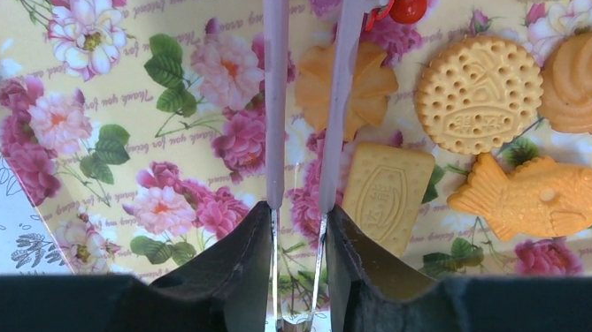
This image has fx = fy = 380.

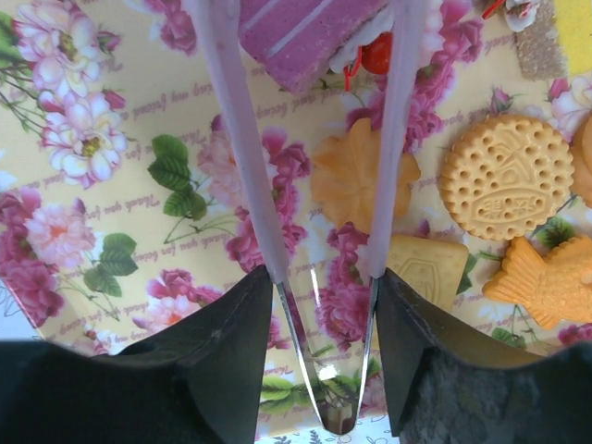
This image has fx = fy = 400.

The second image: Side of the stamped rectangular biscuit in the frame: right.
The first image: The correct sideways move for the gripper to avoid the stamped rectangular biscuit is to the left.
